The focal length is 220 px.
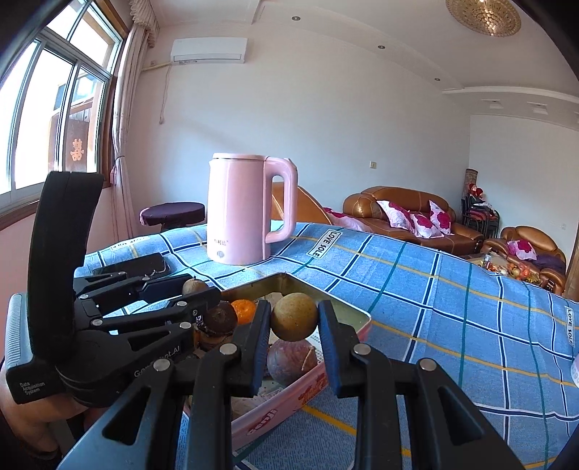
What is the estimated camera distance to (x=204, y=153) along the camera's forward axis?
1983mm

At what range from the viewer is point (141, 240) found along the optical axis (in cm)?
40.9

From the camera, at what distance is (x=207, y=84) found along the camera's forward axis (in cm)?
170.6

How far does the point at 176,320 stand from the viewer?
0.403ft

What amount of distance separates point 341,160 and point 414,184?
128.8 cm

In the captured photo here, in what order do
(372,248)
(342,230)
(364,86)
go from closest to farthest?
(372,248) → (342,230) → (364,86)

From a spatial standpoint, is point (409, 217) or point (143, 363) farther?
point (409, 217)

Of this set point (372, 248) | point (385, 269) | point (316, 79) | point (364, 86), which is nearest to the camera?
point (385, 269)

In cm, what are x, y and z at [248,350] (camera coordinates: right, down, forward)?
(-1.7, 3.9, 7.7)

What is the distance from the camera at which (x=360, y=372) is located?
6.6 cm

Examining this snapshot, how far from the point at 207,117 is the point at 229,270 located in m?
2.140

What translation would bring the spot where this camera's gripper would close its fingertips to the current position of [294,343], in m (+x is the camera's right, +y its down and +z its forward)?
(0.001, 0.044, 0.048)

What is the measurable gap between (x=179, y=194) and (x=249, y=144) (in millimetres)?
888

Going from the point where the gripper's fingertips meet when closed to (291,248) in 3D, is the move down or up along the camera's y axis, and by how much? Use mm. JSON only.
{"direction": "up", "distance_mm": 38}

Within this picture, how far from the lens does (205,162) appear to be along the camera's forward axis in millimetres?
2018

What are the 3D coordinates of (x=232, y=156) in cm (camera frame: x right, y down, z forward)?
(-10.7, -16.7, 36.5)

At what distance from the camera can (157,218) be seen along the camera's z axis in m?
1.557

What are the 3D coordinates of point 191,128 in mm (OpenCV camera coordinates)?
(-1022, -1221, 1843)

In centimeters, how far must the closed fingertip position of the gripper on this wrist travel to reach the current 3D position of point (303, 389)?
7.4

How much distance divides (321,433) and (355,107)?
2.925 m

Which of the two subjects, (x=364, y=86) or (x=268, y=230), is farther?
(x=364, y=86)

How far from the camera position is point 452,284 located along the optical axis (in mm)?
318

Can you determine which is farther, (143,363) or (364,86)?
(364,86)

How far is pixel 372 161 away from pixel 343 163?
0.426 m

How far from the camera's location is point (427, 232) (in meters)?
2.147

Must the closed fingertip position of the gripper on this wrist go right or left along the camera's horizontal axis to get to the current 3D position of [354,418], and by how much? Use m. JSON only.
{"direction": "right", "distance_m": 0.053}

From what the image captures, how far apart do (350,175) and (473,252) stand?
2065 millimetres
